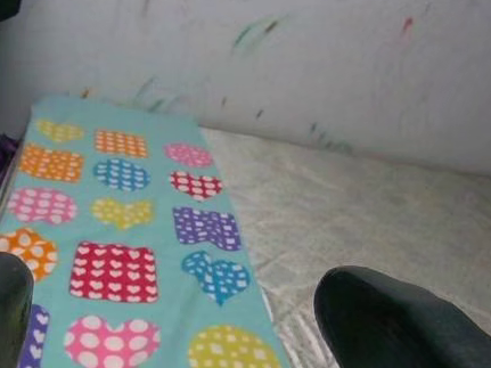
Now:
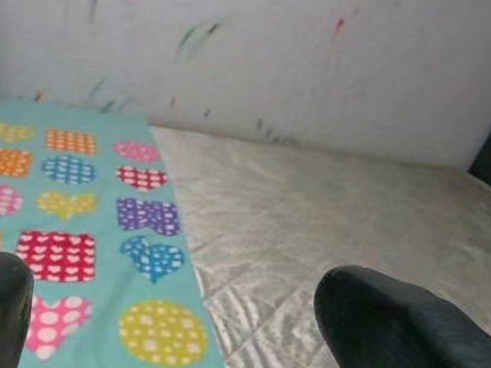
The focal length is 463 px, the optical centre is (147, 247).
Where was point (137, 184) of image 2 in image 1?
[192, 191]
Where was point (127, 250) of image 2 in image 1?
[189, 267]
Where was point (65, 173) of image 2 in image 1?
[118, 178]
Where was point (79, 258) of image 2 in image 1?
[139, 274]
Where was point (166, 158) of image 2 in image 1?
[219, 164]
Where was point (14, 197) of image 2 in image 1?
[67, 204]
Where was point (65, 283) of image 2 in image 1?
[127, 303]
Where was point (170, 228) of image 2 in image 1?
[230, 242]
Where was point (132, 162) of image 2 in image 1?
[185, 167]
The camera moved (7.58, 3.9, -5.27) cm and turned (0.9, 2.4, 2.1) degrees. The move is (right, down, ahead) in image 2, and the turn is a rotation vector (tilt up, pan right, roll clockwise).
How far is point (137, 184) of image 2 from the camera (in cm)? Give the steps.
Match in image 1: (192, 191)
Lens distortion: small
Corrected for the turn = (192, 191) rotated by (-0.9, -2.4, -2.1) degrees = (170, 197)
Shift in x = 170 - 137 = 33 px
Pixels from centre = 170 - 147 = 23 px
Depth = (focal length · move right - pixels from centre · move ahead) / shift = (463 · 7.58 - 23 · (-5.27)) / 33 = (3509.54 - (-121.21)) / 33 = 3630.75 / 33 = 110.0 cm
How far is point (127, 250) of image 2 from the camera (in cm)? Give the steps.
Match in image 1: (189, 267)
Lens distortion: small
Corrected for the turn = (189, 267) rotated by (-0.9, -2.4, -2.1) degrees = (170, 273)
Shift in x = 170 - 127 = 43 px
Pixels from centre = 170 - 147 = 23 px
Depth = (focal length · move right - pixels from centre · move ahead) / shift = (463 · 7.58 - 23 · (-5.27)) / 43 = (3509.54 - (-121.21)) / 43 = 3630.75 / 43 = 84.4 cm
